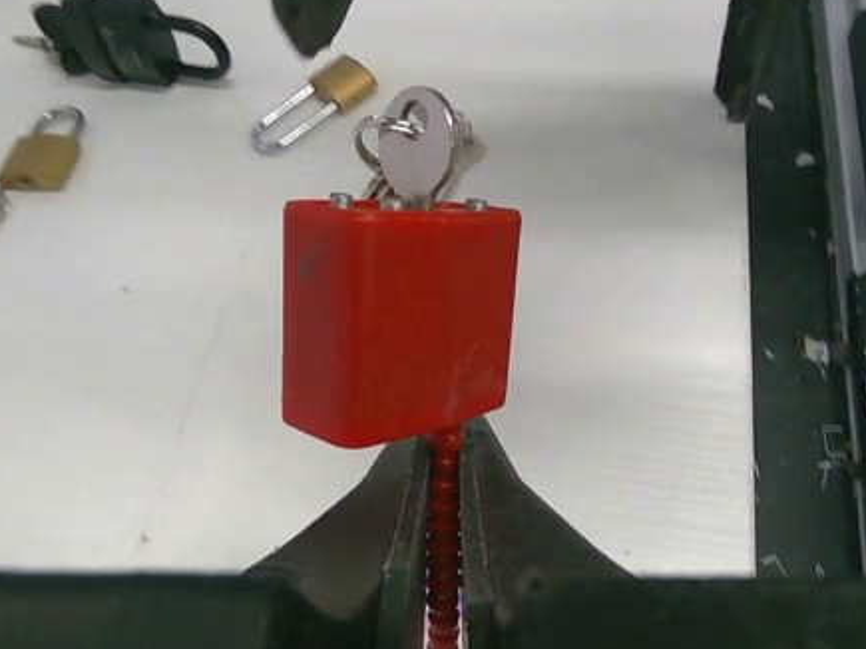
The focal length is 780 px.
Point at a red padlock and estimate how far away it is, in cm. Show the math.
Position in the image: (399, 293)
Edges: (396, 438), (403, 209)
Apparent size = sqrt((403 - 396)^2 + (438 - 209)^2) = 229 px
Physical size: about 2.9 cm
Depth = focal length * physical size / apparent size = 780 * 2.9 / 229 = 9.9 cm
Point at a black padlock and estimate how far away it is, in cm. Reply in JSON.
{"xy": [114, 34], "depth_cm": 41.9}
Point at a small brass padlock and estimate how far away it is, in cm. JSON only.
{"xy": [40, 162], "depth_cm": 41.7}
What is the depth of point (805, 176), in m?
0.391
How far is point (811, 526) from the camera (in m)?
0.302
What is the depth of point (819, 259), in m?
0.365
